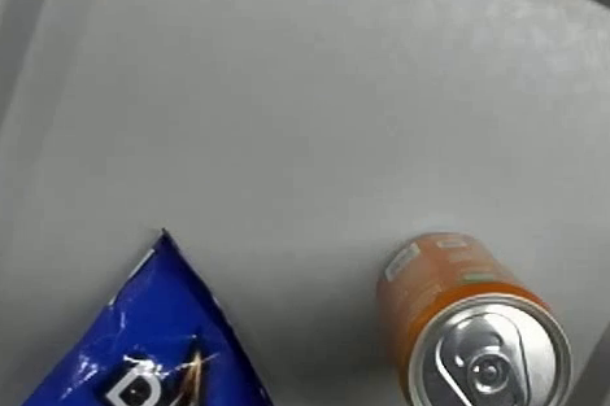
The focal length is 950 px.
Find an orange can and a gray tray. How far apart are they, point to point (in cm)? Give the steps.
Orange can: pixel (475, 339), depth ≈ 30.4 cm
Gray tray: pixel (297, 73), depth ≈ 37.8 cm
Difference across the image ≈ 12.3 cm
Depth difference = 37.8 - 30.4 = 7.4 cm
Straight-line distance = sqrt(difference across the image^2 + depth difference^2) = sqrt(12.3^2 + 7.4^2) = 14.4 cm
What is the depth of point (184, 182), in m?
0.388
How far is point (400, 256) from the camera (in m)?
0.391
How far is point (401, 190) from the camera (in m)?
0.393
